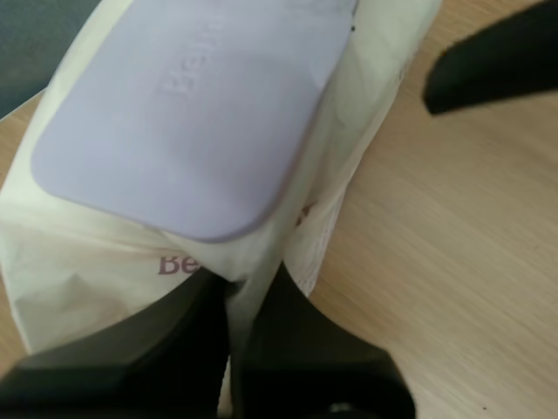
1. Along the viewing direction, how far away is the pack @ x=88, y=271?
About 137 mm.
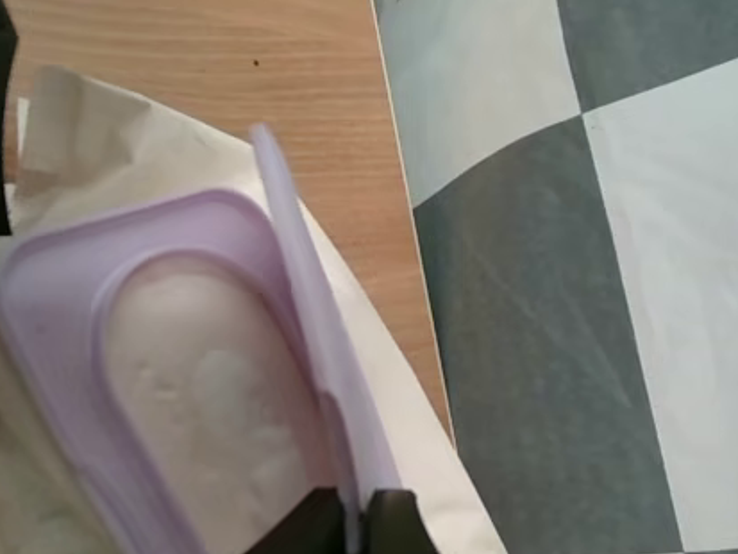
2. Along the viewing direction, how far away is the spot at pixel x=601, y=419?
About 239 mm.
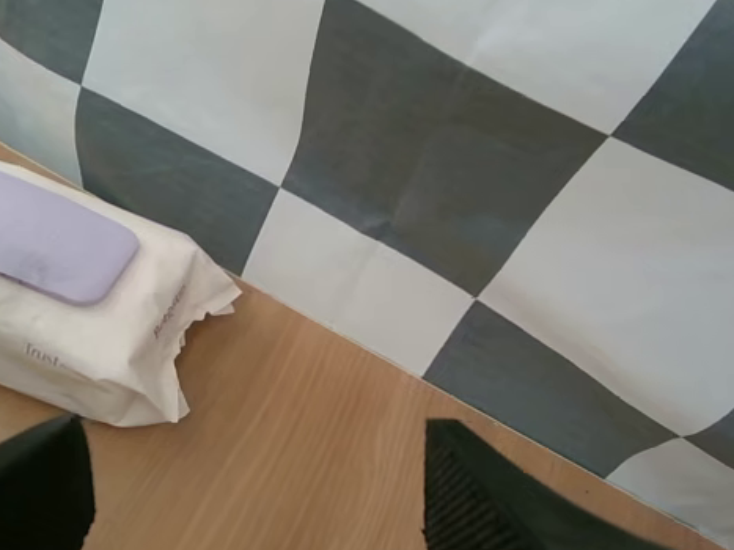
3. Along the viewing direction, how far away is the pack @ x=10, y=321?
About 307 mm.
